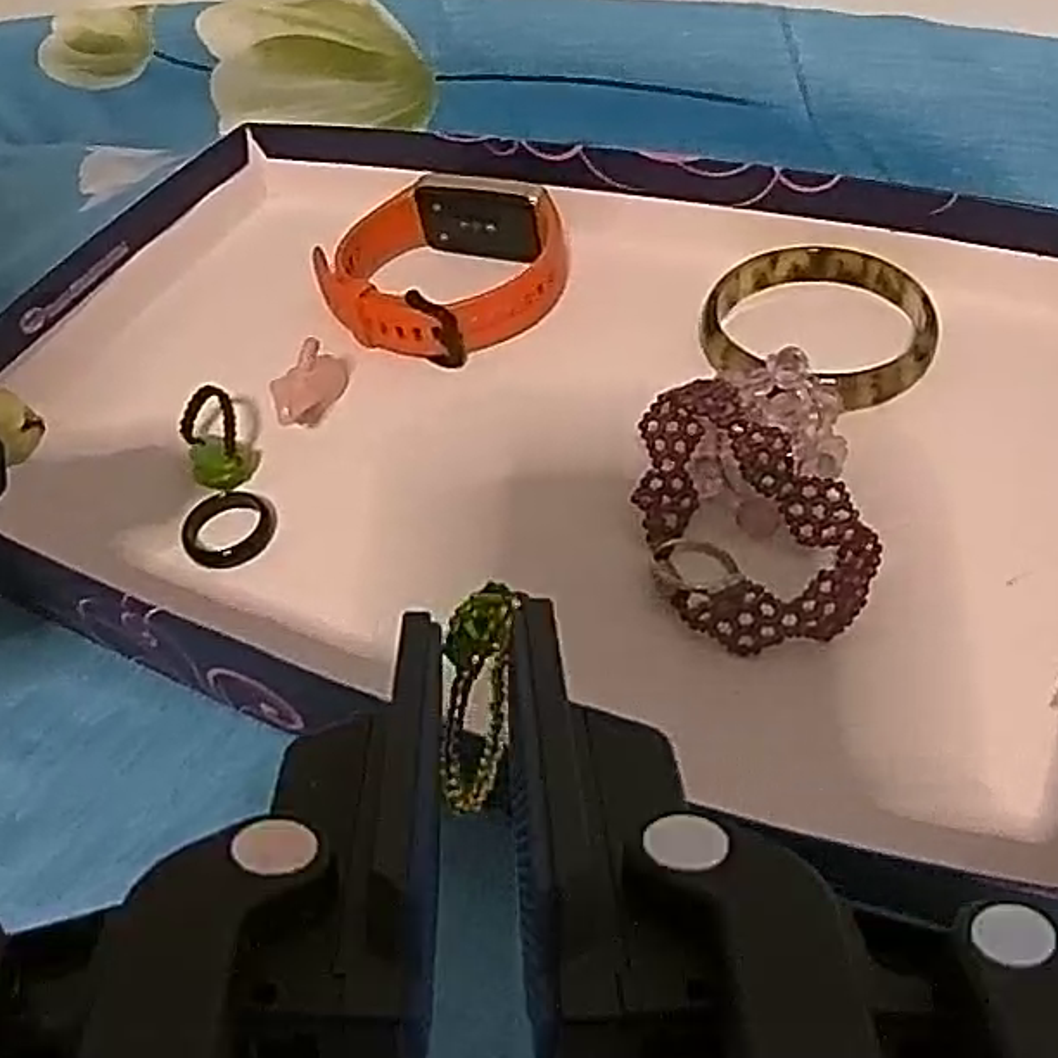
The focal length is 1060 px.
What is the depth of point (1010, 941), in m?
0.064
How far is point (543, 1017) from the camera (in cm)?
6.9
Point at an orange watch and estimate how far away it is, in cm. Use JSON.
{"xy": [445, 211], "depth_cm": 31.6}
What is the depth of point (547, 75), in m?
0.379
